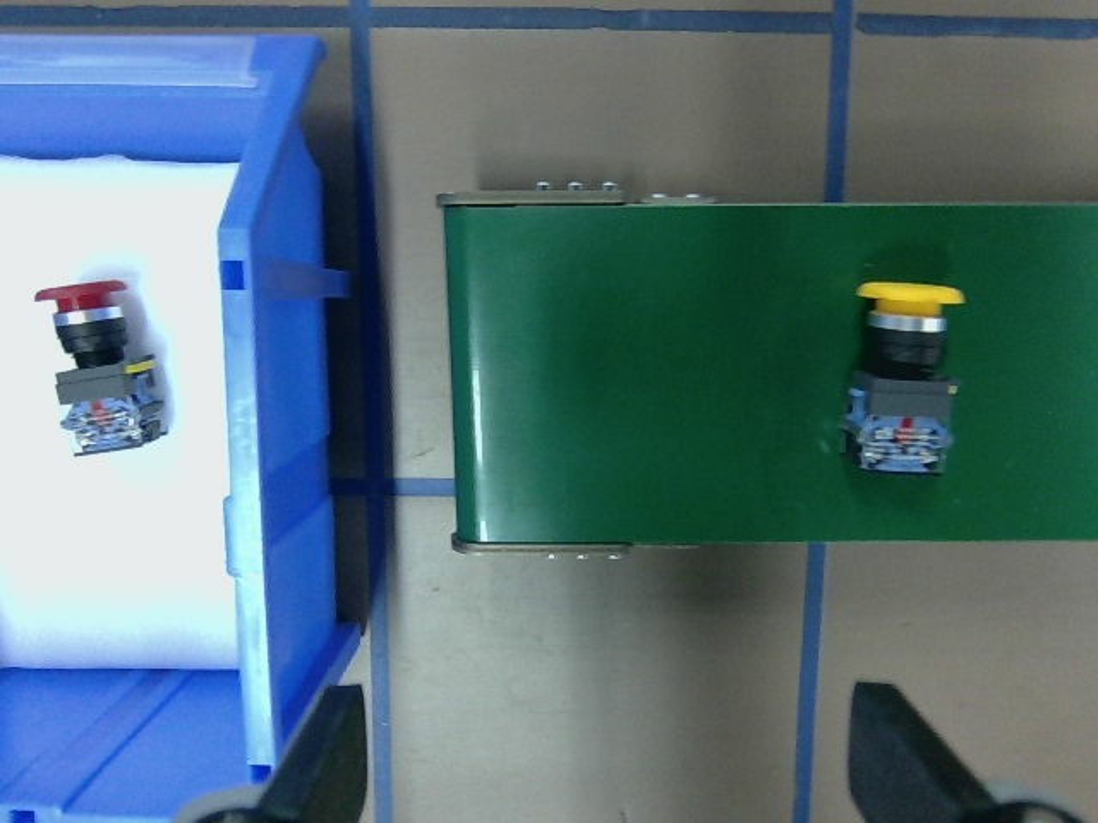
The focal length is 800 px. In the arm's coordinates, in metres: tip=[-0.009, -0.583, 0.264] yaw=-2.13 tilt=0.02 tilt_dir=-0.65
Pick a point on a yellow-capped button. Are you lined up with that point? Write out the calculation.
Yellow-capped button: pixel (898, 299)
Spot straight below the gripper: (583, 499)
Gap right in the image ≈ 0.131 m
Gap up in the image ≈ 0.086 m
Image right, in the arm's axes = (cos(yaw), sin(yaw)) = (cos(-2.13), sin(-2.13)) = (-0.531, -0.848)
Image up, in the arm's axes = (-sin(yaw), cos(yaw)) = (0.848, -0.531)
Move = gap right * image right + gap up * image up = 0.131 * (-0.531, -0.848) + 0.086 * (0.848, -0.531) = (0.003, -0.157) m
Goal = tip + move = (-0.009, -0.583) + (0.003, -0.157) = (-0.006, -0.740) m
Length of the move = sqrt(0.003^2 + (-0.157)^2) = 0.157 m
Lined up (within 0.02 m)? 0.157 >= 0.02, so no
